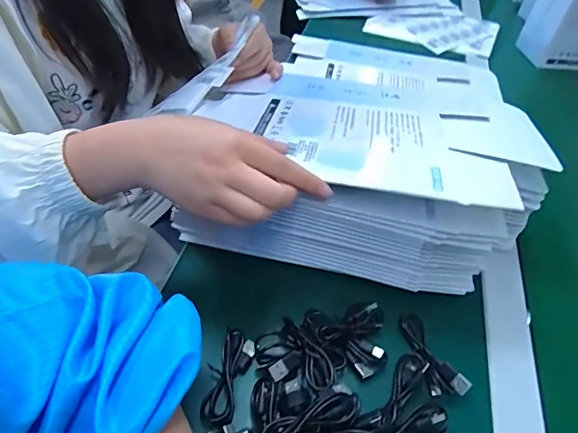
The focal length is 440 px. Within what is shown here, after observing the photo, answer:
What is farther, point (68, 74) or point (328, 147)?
point (68, 74)

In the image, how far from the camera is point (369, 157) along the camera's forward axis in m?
0.380

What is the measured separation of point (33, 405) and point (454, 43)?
86.4 centimetres

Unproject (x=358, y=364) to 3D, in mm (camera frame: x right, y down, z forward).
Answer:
(57, 122, 363)

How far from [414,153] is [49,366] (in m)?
0.315

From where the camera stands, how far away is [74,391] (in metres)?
0.230

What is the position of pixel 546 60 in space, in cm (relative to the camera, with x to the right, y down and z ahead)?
(47.1, -28.6, 81.1)

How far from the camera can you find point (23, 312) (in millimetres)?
238

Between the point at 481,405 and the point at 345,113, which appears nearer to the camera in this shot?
the point at 481,405

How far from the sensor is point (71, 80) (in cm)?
46.4

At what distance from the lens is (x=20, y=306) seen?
23.9 centimetres

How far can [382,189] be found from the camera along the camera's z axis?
0.347m

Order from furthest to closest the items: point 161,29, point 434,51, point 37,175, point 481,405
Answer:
point 434,51 → point 161,29 → point 481,405 → point 37,175

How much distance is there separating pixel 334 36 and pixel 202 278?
1.913ft

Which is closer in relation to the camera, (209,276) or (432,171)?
(432,171)

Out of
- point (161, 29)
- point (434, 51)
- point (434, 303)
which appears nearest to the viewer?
point (434, 303)

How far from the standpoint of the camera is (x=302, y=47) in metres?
0.754

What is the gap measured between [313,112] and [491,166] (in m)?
0.176

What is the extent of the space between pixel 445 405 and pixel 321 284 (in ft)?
0.476

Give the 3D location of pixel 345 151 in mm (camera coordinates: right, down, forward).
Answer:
(49, -57, 388)

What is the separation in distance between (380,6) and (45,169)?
2.599ft

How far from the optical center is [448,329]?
15.76 inches

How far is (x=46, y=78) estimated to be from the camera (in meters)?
0.453
